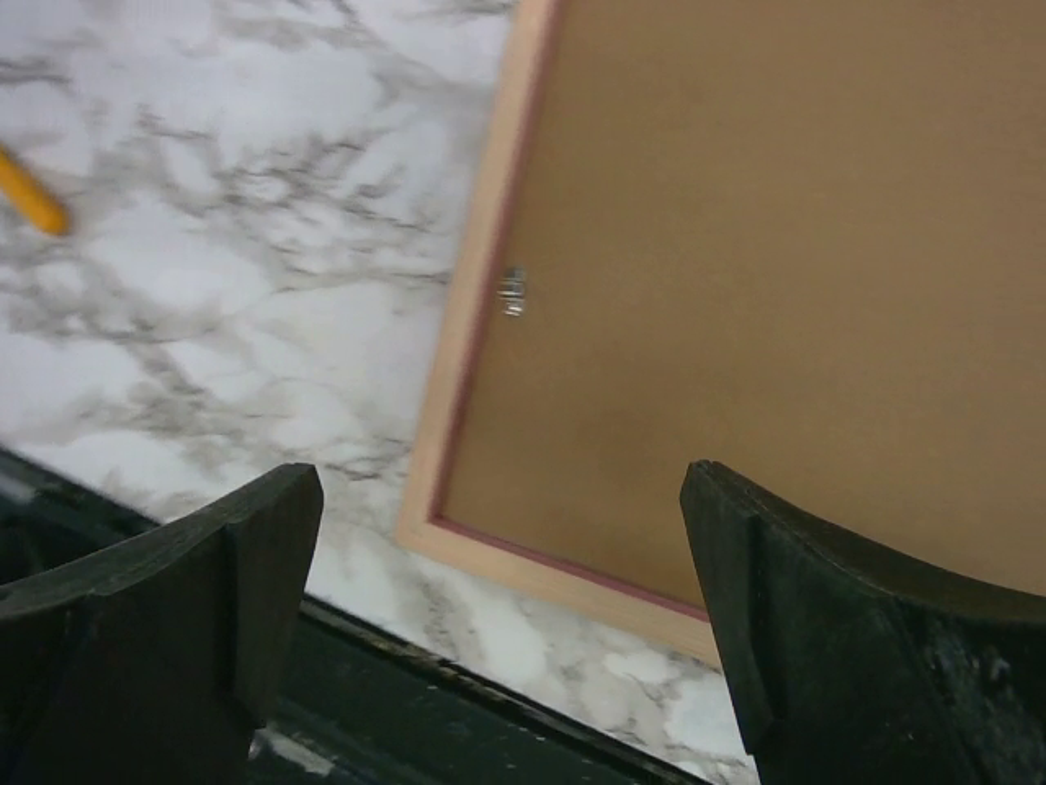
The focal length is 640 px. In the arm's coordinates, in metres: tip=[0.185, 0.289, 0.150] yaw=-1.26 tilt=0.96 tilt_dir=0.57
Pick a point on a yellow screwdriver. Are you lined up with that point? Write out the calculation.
Yellow screwdriver: at (23, 188)
Spot straight below the gripper: (615, 454)
Error right in the image ≈ -0.344 m
Error up in the image ≈ 0.152 m
Image right, in the arm's axes = (cos(yaw), sin(yaw)) = (cos(-1.26), sin(-1.26)) = (0.306, -0.952)
Image up, in the arm's axes = (-sin(yaw), cos(yaw)) = (0.952, 0.306)
Move = error right * image right + error up * image up = -0.344 * (0.306, -0.952) + 0.152 * (0.952, 0.306) = (0.039, 0.374) m
Goal = tip + move = (0.185, 0.289) + (0.039, 0.374) = (0.224, 0.663) m
Length of the move = sqrt(0.039^2 + 0.374^2) = 0.376 m
Lined up (within 0.02 m)? 0.376 >= 0.02, so no
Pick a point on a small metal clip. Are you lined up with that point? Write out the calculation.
Small metal clip: at (514, 282)
Spot straight below the gripper: (615, 454)
Error right in the image ≈ -0.043 m
Error up in the image ≈ 0.074 m
Image right, in the arm's axes = (cos(yaw), sin(yaw)) = (cos(-1.26), sin(-1.26)) = (0.306, -0.952)
Image up, in the arm's axes = (-sin(yaw), cos(yaw)) = (0.952, 0.306)
Move = error right * image right + error up * image up = -0.043 * (0.306, -0.952) + 0.074 * (0.952, 0.306) = (0.057, 0.064) m
Goal = tip + move = (0.185, 0.289) + (0.057, 0.064) = (0.242, 0.353) m
Length of the move = sqrt(0.057^2 + 0.064^2) = 0.086 m
Lined up (within 0.02 m)? 0.086 >= 0.02, so no
